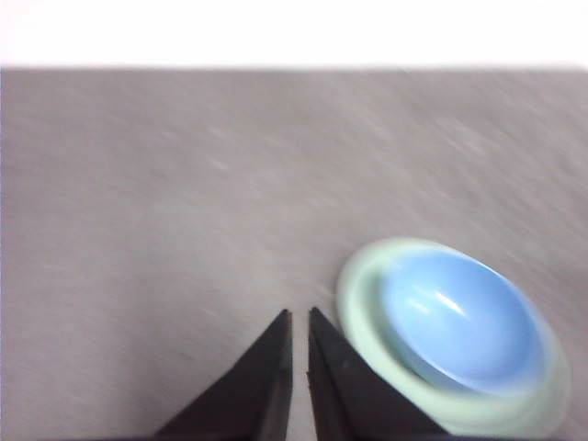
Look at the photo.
Question: Need to know the nearer one: the plate @ <361, 286> or the desk @ <184, 184>.
Answer: the plate

Question: Is it the bowl @ <459, 322> or the surface at <20, 37> that's closer to the camera?
Answer: the bowl @ <459, 322>

Question: Quick one: depth of the surface at <149, 50>?
Answer: about 67.7 cm

Question: What depth does the camera see the surface at <479, 69> at?
Answer: about 93.0 cm

